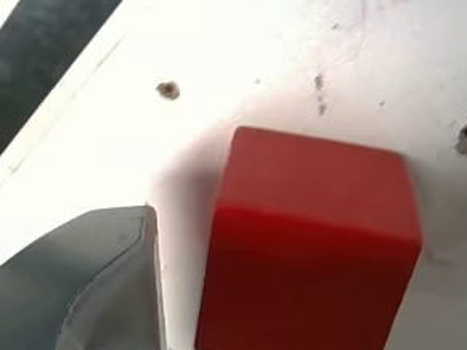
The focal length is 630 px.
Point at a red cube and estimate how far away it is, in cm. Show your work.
Location: (308, 252)
Edge pixels: (210, 236), (411, 277)
Size in pixels = sqrt((411 - 210)^2 + (277 - 236)^2) = 205 px
Physical size: about 3.7 cm
Depth = focal length * physical size / size in pixels = 630 * 3.7 / 205 = 11.4 cm
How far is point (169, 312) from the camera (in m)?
0.19
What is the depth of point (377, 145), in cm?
14.6
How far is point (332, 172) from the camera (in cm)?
13.2
